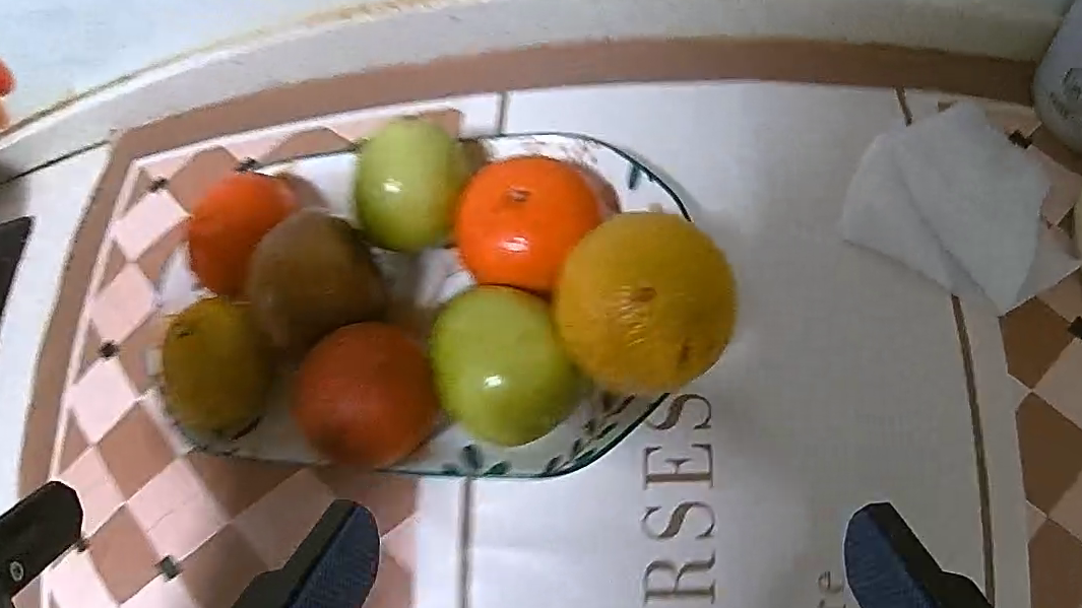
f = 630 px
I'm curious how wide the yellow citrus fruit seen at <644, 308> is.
Approximately 6.0 cm
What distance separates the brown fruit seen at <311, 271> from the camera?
Approximately 22.8 cm
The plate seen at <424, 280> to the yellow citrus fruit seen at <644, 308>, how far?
Approximately 13.9 cm
